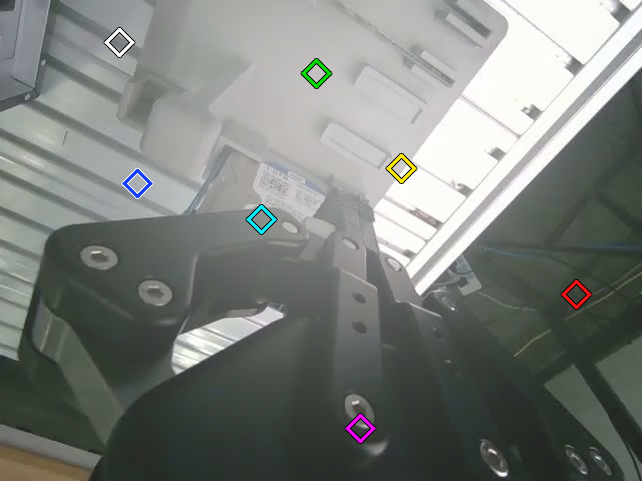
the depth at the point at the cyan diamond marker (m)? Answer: around 0.109 metres
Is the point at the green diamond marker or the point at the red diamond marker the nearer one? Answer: the point at the green diamond marker
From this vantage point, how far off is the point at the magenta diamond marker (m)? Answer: around 0.060 metres
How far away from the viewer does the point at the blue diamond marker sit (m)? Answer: around 0.350 metres
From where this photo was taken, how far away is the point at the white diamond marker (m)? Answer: around 0.289 metres
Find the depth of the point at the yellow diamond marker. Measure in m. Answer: around 0.331 metres
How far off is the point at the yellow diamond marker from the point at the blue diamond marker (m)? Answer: around 0.230 metres
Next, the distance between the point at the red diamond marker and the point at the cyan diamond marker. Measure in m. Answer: around 1.624 metres
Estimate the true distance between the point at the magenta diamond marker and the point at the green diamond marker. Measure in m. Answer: around 0.275 metres
